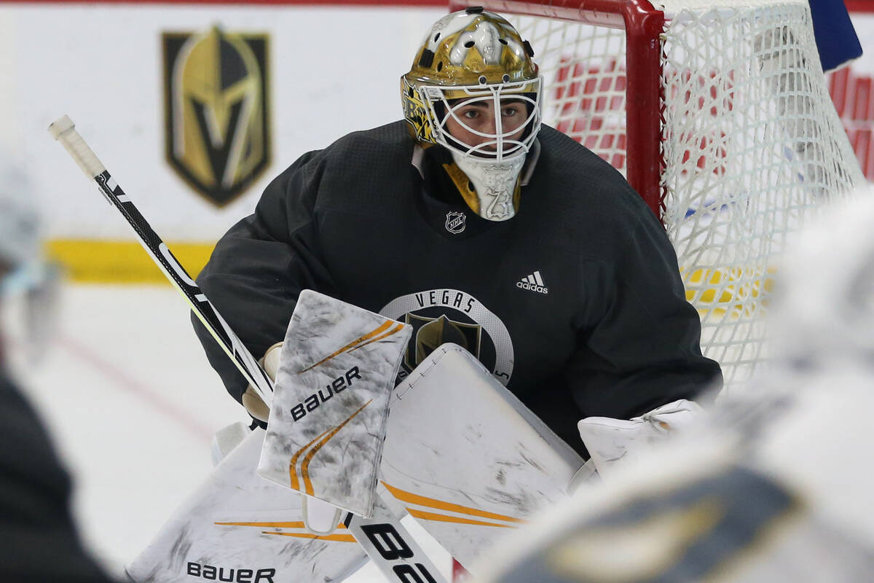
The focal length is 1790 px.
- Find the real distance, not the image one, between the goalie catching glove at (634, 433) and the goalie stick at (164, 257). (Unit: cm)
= 86
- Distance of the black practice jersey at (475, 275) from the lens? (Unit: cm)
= 324
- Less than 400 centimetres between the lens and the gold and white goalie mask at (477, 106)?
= Yes
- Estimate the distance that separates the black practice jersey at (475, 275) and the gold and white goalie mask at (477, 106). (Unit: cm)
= 30
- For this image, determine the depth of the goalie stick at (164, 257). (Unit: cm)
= 310
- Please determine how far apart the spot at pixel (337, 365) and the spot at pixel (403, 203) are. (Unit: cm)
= 38
